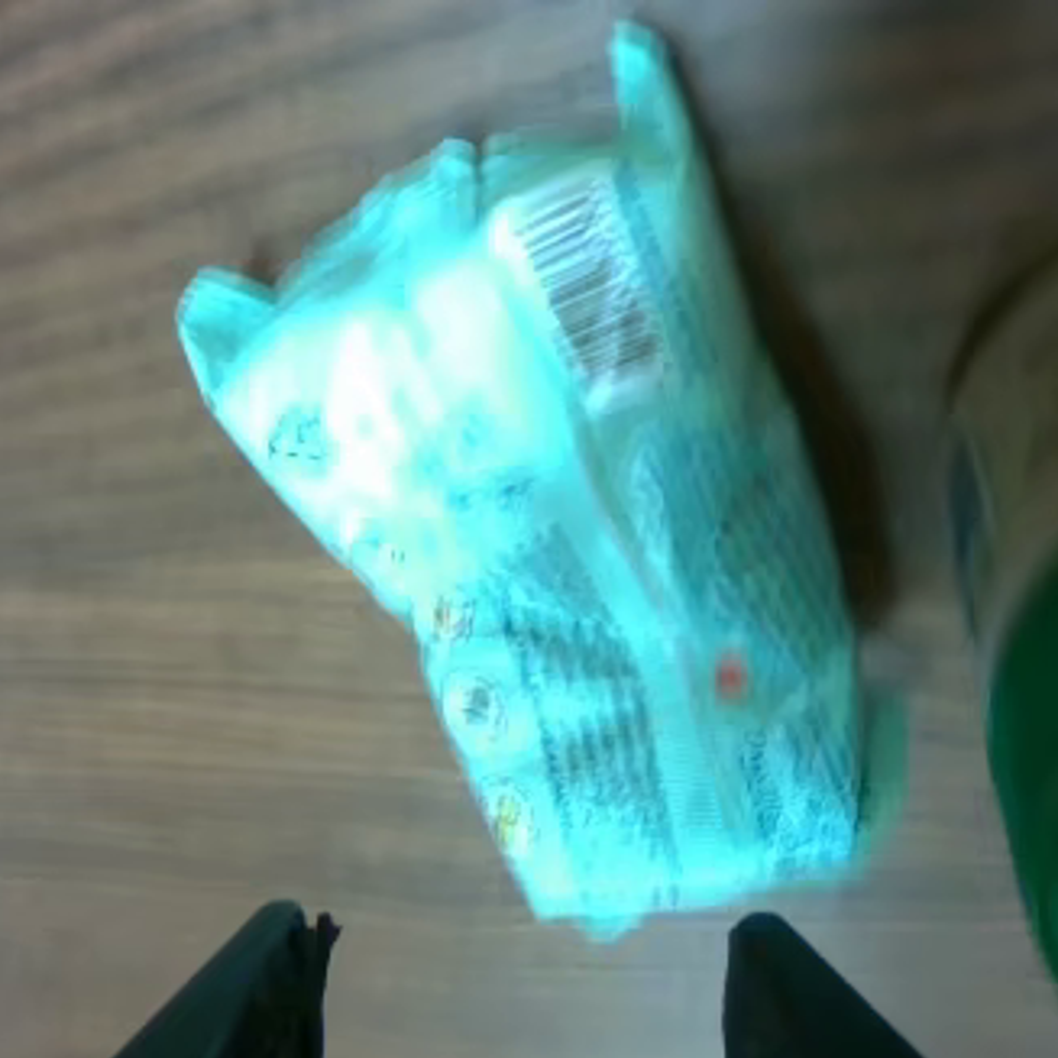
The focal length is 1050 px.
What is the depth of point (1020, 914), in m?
0.199
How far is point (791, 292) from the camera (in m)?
0.148
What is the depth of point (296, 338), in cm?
13.8
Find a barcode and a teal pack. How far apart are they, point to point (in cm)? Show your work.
Barcode: at (571, 231), depth: about 12.5 cm
Teal pack: at (490, 389), depth: about 13.2 cm
Difference in the image plane: about 2.0 cm
Depth difference = 13.2 - 12.5 = 0.7 cm
Straight-line distance = sqrt(difference in the image plane^2 + depth difference^2) = sqrt(2.0^2 + 0.7^2) = 2.1 cm
